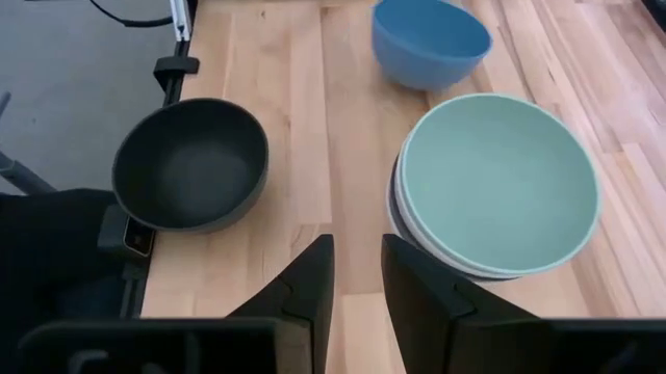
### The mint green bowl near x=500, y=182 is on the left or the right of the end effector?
From what I can see, right.

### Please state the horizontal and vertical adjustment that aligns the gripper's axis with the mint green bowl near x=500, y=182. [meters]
Shift 0.141 meters to the right and 0.044 meters down.

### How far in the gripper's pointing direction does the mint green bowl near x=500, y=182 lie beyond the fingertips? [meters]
0.189 meters ahead.

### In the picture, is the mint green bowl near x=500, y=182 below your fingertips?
No.

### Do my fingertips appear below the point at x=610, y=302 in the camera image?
No.

